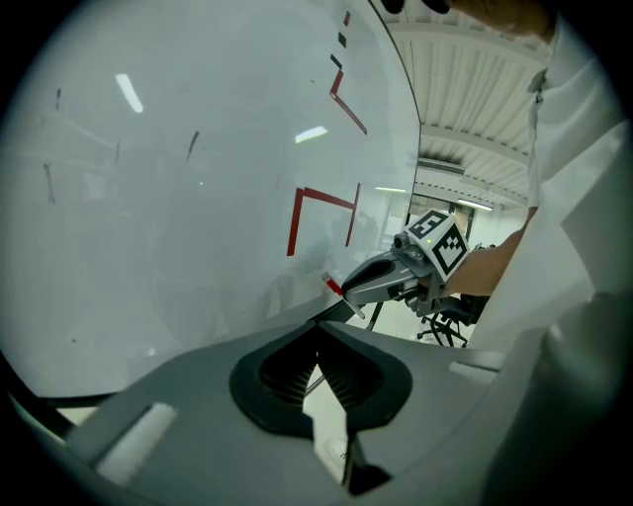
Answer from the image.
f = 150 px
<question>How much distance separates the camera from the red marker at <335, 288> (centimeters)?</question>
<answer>21.4</answer>
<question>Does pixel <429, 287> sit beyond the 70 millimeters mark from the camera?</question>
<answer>yes</answer>
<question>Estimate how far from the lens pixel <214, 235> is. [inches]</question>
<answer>4.2</answer>
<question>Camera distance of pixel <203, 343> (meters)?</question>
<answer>0.117</answer>
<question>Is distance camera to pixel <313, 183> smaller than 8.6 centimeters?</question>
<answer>no</answer>
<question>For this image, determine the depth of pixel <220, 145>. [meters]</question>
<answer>0.087</answer>
